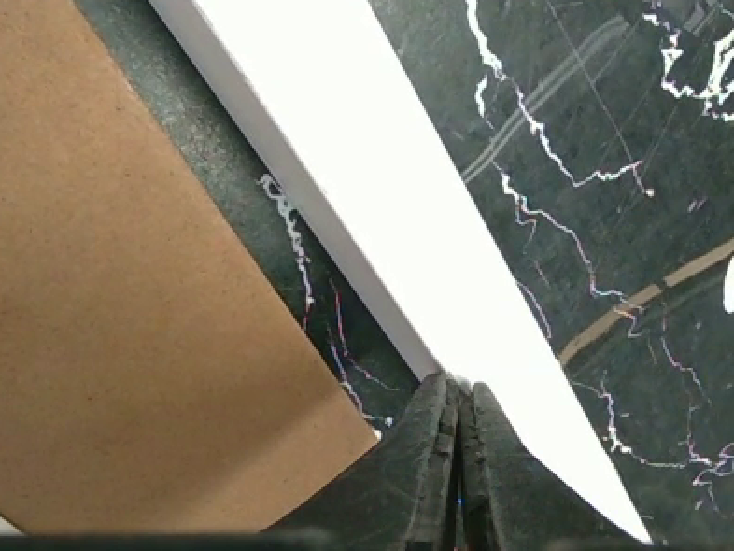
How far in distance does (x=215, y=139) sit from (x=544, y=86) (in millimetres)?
69

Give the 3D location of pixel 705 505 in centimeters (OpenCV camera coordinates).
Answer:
(11.3, 7.7, 25.7)

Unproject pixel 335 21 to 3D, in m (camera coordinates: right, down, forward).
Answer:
(-0.004, -0.035, 0.115)

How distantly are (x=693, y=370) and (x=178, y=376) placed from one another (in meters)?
0.15

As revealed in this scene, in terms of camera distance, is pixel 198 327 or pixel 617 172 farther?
pixel 617 172

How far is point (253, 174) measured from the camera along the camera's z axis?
0.14 meters

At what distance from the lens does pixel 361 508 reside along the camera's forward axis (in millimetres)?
85

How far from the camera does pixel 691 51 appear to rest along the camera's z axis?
181 millimetres

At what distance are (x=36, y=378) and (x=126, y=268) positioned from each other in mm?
22

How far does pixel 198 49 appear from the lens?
120 mm

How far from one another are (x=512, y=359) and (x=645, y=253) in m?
0.06

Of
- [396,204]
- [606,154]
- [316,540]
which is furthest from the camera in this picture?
[606,154]

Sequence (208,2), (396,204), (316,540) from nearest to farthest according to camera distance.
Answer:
(316,540), (208,2), (396,204)

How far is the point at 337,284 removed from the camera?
0.16 meters

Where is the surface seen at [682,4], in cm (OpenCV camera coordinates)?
(7.1, -6.1, 17.4)

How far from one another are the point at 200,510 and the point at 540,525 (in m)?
0.09

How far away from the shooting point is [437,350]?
143 millimetres

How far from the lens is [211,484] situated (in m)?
0.15

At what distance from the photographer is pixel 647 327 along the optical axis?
8.20 inches

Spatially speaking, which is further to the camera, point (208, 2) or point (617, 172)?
point (617, 172)

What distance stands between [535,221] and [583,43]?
0.127 ft

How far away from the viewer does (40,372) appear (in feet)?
0.44

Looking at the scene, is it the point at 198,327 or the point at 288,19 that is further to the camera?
the point at 198,327
